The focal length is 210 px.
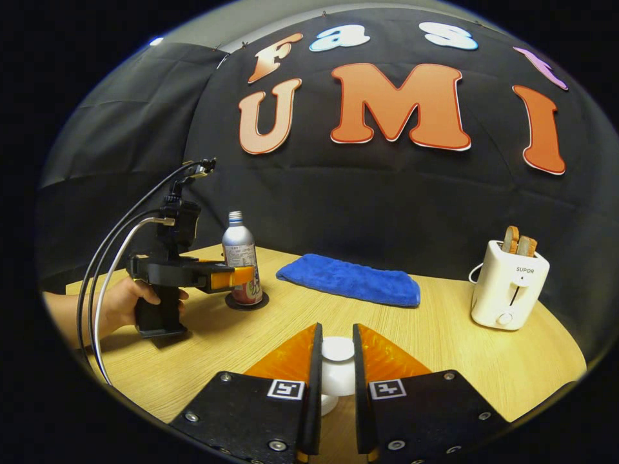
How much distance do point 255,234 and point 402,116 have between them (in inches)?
26.71

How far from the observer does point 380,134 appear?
0.462 meters

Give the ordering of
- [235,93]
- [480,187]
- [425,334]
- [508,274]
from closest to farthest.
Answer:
[508,274]
[425,334]
[480,187]
[235,93]

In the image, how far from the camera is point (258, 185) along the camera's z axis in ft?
2.388

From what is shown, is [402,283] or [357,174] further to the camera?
[357,174]

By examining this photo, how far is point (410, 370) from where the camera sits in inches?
2.86

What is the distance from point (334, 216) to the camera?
0.600 meters

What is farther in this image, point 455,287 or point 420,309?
point 455,287

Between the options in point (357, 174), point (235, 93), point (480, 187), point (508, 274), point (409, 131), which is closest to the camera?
point (508, 274)

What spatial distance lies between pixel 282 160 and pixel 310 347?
0.647 m

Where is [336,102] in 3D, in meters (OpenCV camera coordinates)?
(0.066, -0.440, 0.499)

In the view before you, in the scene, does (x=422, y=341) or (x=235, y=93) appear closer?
(x=422, y=341)

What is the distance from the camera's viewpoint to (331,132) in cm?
53.4

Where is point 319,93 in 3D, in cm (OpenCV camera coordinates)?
(1.3, -49.9, 52.0)

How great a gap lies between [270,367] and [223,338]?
0.837ft

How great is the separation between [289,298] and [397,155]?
46.7 centimetres

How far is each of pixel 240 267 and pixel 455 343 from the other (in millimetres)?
394

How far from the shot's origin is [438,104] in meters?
0.342

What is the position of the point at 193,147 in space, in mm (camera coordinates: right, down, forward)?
(-673, -536, 951)

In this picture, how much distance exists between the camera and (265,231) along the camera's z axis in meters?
0.761

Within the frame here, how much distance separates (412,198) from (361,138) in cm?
22.8

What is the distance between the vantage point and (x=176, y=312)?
231 millimetres

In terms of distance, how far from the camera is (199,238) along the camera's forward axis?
1044 millimetres
